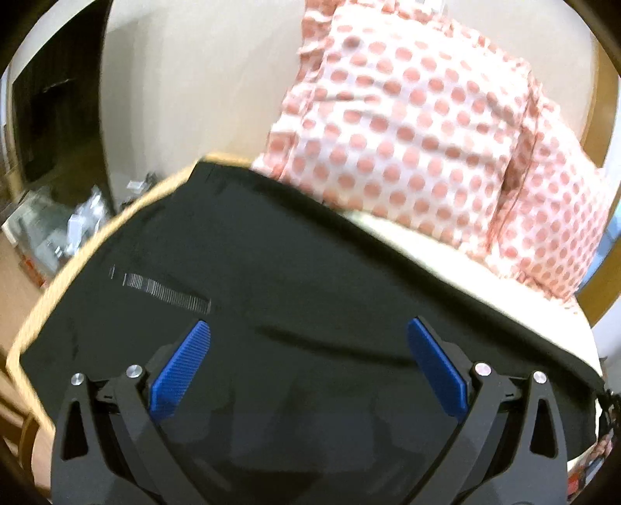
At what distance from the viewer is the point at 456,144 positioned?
1.028 feet

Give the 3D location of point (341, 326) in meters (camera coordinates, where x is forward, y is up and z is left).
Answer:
(0.209, -0.065, -0.030)

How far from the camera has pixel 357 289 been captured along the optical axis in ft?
0.80

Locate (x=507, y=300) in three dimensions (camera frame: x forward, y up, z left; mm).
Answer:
(316, -81, -364)

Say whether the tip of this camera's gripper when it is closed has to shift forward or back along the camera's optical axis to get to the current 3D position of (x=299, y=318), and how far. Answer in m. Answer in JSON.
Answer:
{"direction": "forward", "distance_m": 0.077}

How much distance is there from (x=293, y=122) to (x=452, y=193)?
1.037 ft

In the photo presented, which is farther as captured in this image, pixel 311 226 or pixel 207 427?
pixel 311 226

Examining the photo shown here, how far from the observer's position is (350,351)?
19.7cm

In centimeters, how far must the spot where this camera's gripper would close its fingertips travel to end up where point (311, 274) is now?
11.5

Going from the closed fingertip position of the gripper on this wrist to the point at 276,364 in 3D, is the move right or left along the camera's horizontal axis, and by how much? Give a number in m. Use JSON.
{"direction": "left", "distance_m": 0.026}

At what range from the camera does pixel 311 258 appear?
0.866 ft

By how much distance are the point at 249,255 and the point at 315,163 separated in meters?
0.21

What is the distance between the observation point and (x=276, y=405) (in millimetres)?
154

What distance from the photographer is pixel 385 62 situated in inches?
11.10

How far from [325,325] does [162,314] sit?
0.15 meters

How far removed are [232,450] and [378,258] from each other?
0.25 m

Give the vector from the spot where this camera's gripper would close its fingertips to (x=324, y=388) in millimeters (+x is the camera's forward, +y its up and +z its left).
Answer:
(42, -74, -13)

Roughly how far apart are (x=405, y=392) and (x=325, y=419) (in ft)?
0.27

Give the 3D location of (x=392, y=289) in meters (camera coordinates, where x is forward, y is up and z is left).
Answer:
(0.256, -0.038, -0.095)

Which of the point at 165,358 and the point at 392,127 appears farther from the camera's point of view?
the point at 392,127

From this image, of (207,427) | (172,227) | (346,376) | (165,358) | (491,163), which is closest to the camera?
(165,358)

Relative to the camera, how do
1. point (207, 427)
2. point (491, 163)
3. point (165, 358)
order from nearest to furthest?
point (165, 358) < point (207, 427) < point (491, 163)

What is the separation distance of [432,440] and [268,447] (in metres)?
0.14

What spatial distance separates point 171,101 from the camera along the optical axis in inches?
18.28

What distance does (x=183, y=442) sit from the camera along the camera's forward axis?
11.1 cm

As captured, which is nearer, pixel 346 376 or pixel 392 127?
pixel 346 376

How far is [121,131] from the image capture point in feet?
1.72
